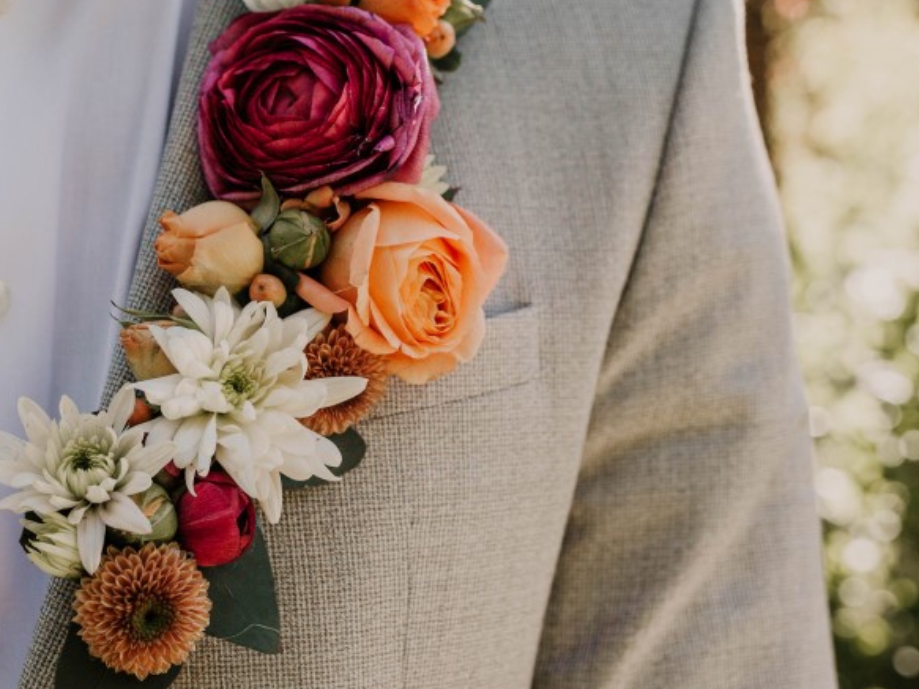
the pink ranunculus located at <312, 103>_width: 69 mm
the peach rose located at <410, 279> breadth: 55 mm
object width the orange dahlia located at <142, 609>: 37 mm
